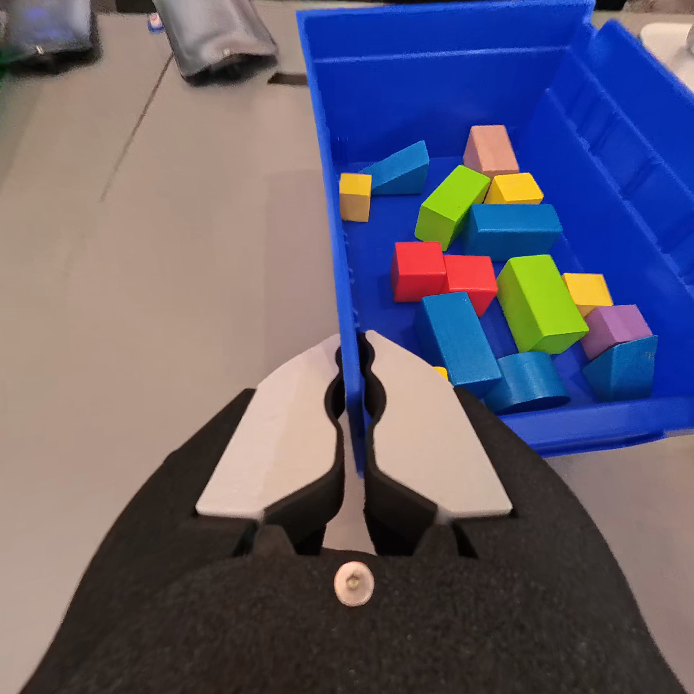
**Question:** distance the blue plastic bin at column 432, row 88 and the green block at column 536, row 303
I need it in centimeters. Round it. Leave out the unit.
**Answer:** 20

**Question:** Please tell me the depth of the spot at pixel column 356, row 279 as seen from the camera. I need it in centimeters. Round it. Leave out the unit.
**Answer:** 24

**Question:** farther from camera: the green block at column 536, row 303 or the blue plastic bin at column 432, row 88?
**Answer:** blue plastic bin

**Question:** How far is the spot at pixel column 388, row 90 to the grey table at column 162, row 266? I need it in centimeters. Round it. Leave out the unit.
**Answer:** 23

